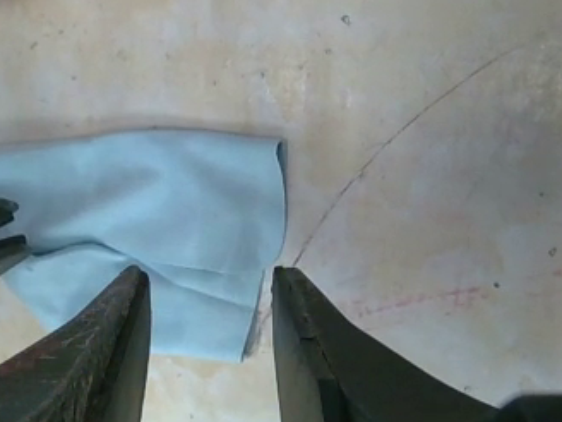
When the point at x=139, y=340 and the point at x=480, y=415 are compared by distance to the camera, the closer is the point at x=480, y=415.
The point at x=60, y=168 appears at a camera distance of 22.3 centimetres.
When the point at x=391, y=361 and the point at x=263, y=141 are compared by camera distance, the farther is the point at x=263, y=141.
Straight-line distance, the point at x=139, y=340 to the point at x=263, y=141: 7.6 centimetres.
